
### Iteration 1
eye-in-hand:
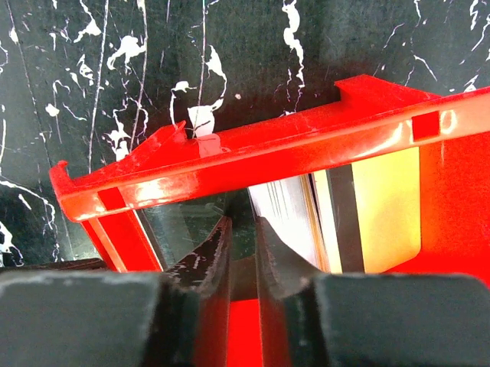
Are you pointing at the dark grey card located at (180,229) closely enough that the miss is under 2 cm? no

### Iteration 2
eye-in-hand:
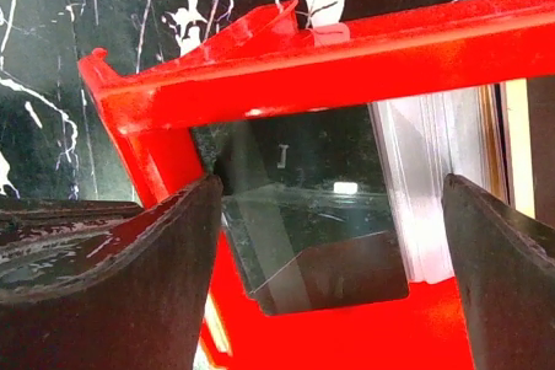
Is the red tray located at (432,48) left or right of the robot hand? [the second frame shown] right
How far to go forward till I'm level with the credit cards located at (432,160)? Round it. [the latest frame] 1 cm
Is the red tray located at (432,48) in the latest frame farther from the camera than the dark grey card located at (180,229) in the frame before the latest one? no
